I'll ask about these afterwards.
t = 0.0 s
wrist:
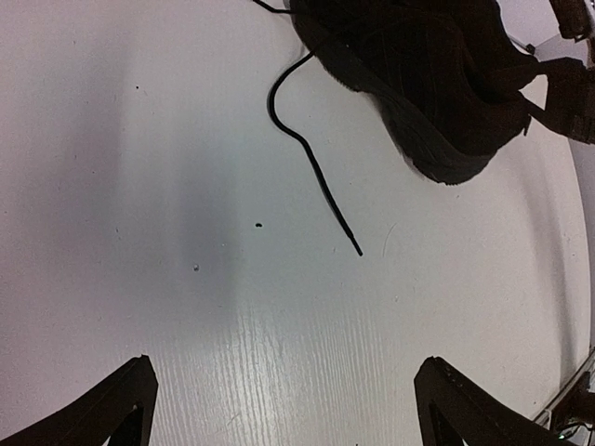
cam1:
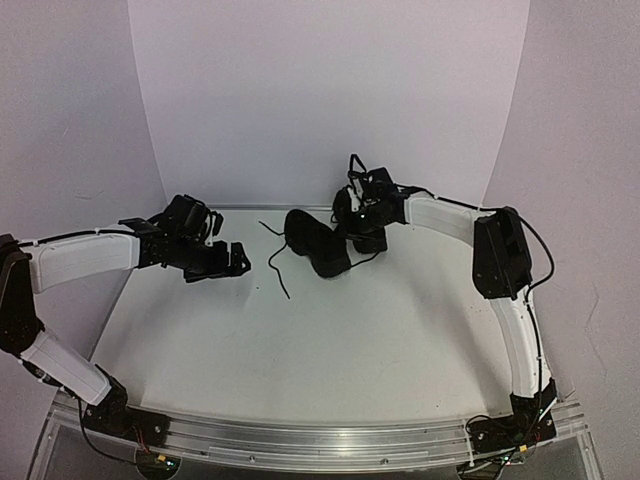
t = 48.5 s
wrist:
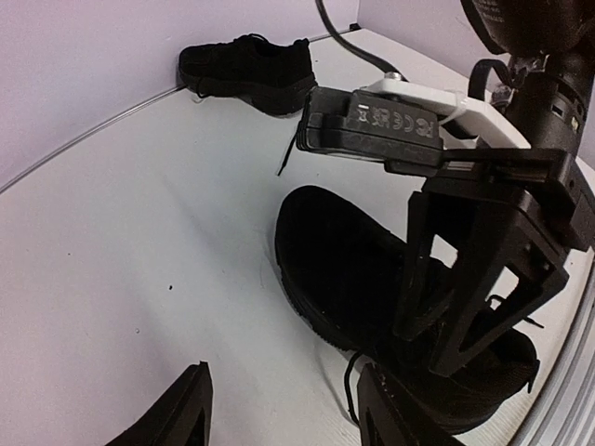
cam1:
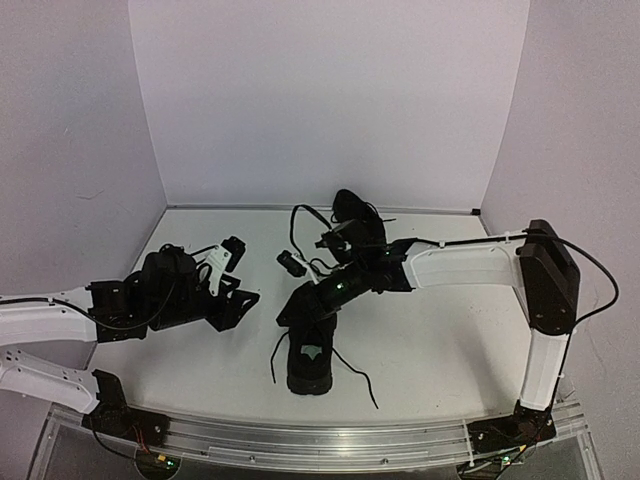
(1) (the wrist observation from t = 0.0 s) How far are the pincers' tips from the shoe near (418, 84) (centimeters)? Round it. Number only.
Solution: 26
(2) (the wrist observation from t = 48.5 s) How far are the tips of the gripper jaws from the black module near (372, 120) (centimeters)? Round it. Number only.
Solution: 9
